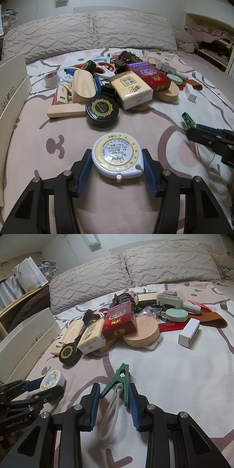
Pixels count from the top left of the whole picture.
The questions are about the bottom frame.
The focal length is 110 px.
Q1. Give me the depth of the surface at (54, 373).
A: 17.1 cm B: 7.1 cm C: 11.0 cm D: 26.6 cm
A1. A

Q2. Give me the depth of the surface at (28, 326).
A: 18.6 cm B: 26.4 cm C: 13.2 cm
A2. B

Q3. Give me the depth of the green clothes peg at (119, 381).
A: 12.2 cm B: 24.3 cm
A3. A

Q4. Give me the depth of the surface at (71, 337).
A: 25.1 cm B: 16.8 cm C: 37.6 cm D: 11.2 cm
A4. A

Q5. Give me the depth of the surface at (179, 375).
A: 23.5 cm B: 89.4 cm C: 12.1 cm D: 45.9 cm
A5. C

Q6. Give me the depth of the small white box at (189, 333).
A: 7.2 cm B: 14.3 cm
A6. B

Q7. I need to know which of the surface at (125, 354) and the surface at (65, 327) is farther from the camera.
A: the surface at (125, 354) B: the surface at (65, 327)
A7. B

